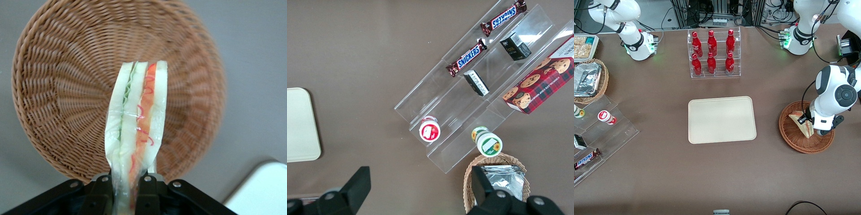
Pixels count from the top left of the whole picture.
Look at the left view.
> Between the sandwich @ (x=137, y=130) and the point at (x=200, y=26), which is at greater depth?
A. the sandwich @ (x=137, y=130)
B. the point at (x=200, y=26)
B
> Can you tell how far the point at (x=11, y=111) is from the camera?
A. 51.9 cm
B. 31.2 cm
B
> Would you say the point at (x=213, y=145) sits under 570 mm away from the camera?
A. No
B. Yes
B
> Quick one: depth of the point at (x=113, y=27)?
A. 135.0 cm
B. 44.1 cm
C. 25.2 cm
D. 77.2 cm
C
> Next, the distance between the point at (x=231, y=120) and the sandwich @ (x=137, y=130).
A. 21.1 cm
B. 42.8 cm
A
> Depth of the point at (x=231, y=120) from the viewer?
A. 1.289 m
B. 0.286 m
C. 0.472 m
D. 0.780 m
B
